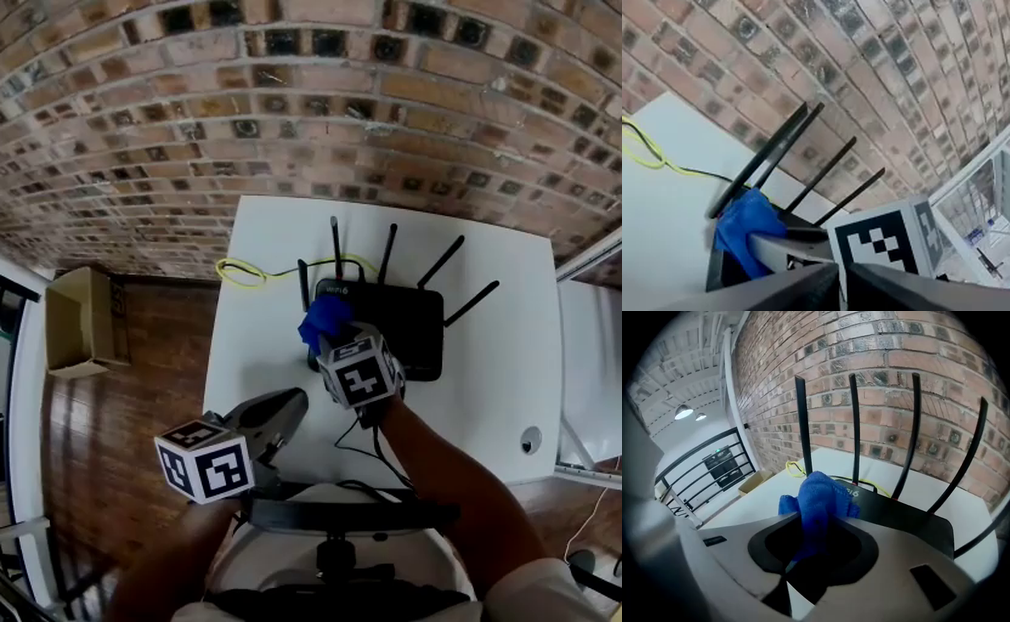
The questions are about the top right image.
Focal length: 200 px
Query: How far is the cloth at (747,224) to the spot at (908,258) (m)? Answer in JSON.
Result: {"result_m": 0.179}
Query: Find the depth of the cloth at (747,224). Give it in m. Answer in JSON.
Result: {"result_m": 0.223}
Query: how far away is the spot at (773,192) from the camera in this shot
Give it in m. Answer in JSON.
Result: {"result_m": 0.461}
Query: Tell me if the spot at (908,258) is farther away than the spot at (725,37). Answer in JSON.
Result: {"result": false}
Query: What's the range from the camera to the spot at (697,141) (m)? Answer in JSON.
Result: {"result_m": 0.375}
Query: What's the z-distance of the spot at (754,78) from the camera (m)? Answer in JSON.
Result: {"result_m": 0.433}
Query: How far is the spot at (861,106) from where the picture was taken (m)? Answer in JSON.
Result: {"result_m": 0.518}
